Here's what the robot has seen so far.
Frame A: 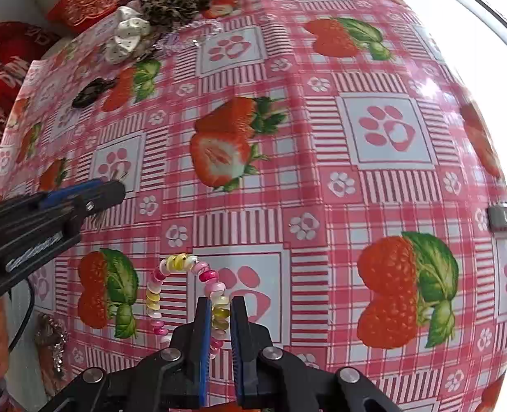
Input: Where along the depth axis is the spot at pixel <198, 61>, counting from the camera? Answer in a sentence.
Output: The camera is 24.2 cm from the spot at pixel <198, 61>.
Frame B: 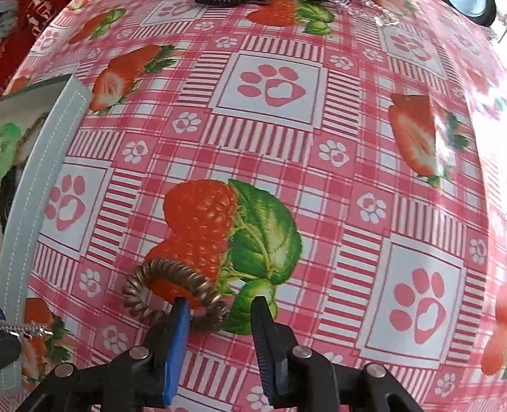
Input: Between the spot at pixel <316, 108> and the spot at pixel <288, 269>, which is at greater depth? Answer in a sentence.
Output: It's the spot at pixel <316, 108>.
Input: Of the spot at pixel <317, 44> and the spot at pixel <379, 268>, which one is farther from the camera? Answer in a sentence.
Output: The spot at pixel <317, 44> is farther.
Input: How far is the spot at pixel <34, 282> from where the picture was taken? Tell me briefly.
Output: Maybe 13.5 cm.
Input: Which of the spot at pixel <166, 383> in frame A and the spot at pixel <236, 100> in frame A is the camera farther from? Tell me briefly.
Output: The spot at pixel <236, 100> in frame A.
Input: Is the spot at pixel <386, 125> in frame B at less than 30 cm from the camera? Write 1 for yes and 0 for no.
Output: 1
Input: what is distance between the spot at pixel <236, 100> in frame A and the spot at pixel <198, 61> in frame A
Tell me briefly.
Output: Somewhere around 8.5 cm.
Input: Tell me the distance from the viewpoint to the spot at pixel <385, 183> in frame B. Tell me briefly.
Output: Around 14.4 cm.
